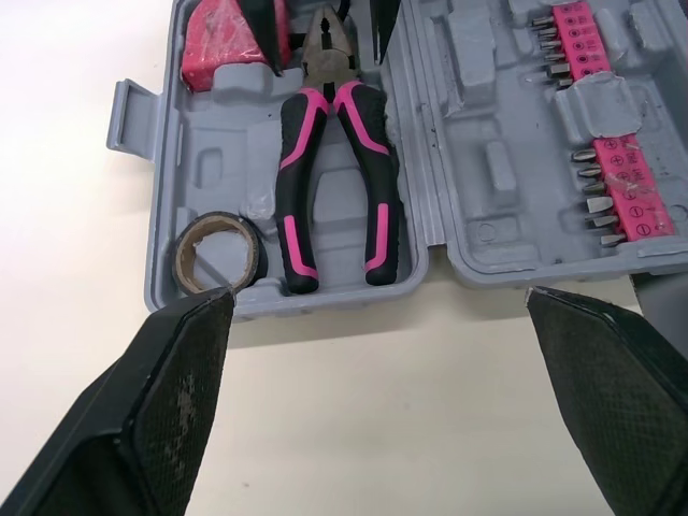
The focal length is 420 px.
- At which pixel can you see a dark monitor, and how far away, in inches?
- Dark monitor not visible.
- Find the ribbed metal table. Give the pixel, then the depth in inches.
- Ribbed metal table not visible.
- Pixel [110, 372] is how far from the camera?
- Around 2.4 in.
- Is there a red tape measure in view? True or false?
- True.
